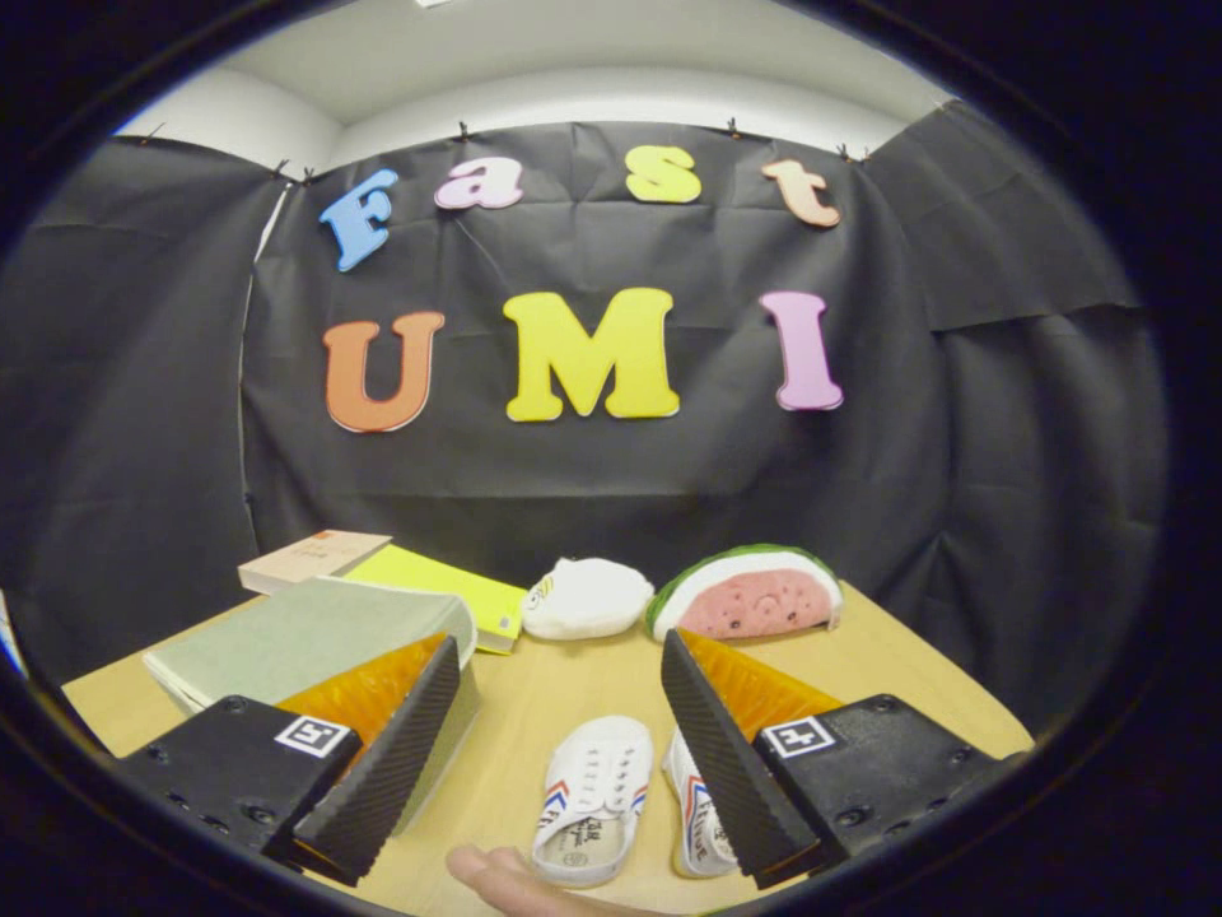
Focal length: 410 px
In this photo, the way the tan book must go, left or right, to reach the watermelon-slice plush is right.
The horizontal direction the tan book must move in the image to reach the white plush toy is right.
